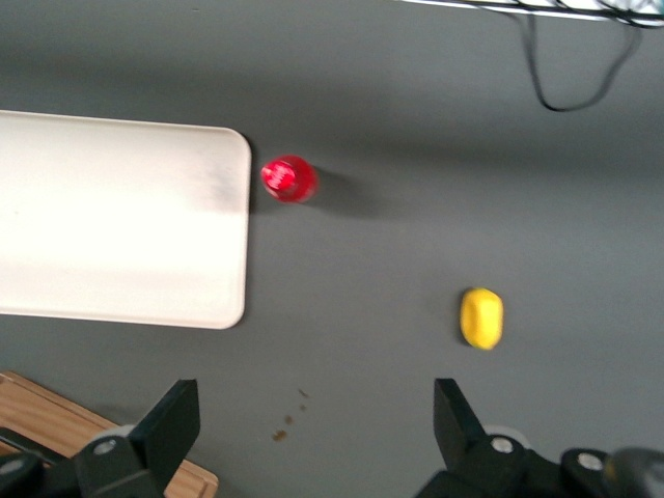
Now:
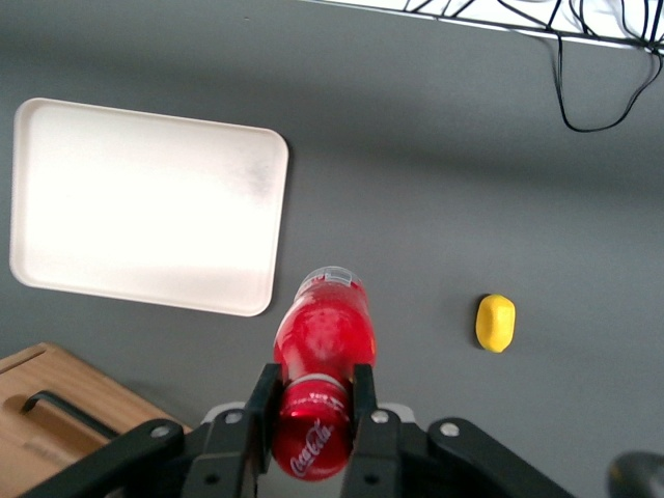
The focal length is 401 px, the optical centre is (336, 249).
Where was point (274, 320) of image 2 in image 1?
[250, 331]
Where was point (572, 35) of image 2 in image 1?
[544, 9]
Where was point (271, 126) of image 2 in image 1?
[230, 124]
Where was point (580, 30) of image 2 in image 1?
[552, 4]
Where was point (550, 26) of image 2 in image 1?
[521, 1]
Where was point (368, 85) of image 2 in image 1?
[331, 74]
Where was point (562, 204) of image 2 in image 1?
[544, 189]
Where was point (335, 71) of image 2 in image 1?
[295, 61]
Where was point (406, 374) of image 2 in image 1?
[391, 377]
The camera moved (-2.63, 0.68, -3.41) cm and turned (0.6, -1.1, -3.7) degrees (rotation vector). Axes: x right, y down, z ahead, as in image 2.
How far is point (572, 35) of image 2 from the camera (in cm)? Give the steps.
In image 1: (544, 9)
Lens distortion: small
With the camera's turn undone = (544, 9) rotated by (-0.6, 1.1, 3.7) degrees = (568, 26)
Disparity in y = 26 - 35 = -9 px, too small to triangulate
Depth ≈ 54.4 cm
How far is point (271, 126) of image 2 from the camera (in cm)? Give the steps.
In image 1: (230, 124)
Lens distortion: small
With the camera's turn undone = (230, 124) rotated by (-0.6, 1.1, 3.7) degrees = (247, 123)
Disparity in x = 247 - 271 = -24 px
Pixels from centre = 247 - 336 = -89 px
Depth = (focal length × move right - pixels from centre × move ahead) / disparity = (401 × (-2.63) - (-89) × (-3.41)) / (-24) = (-1054.63 - 303.49) / (-24) = -1358.12 / (-24) = 56.6 cm
